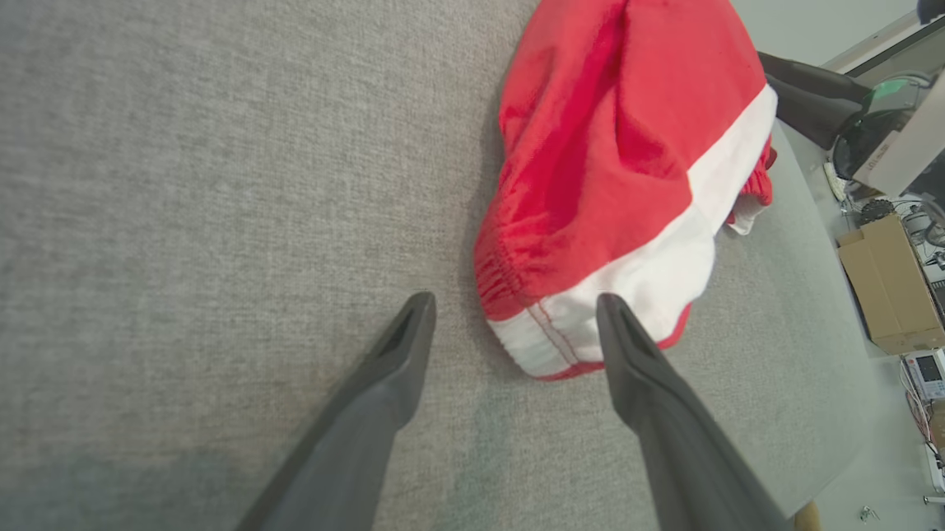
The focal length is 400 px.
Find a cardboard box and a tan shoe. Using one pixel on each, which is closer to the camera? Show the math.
Cardboard box: at (908, 326), depth: about 180.3 cm
Tan shoe: at (812, 529), depth: about 83.0 cm
Comparison: 83.0 < 180.3
Answer: tan shoe
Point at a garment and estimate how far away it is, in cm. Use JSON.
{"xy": [637, 100], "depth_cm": 14.2}
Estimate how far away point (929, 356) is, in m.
2.219
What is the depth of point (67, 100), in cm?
8.0
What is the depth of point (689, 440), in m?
0.067
